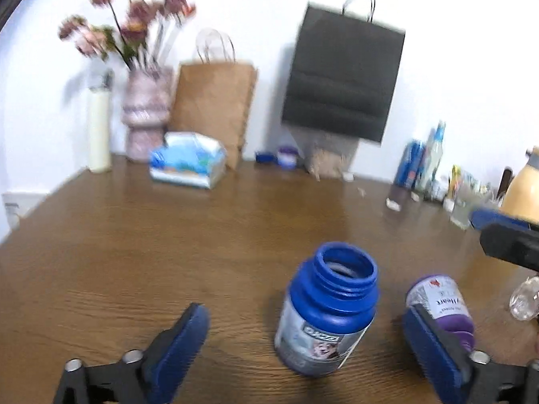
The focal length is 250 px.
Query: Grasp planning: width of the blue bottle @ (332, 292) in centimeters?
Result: 5.8
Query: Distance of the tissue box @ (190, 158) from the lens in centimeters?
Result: 40.6
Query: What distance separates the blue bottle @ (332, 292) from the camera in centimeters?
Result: 14.1
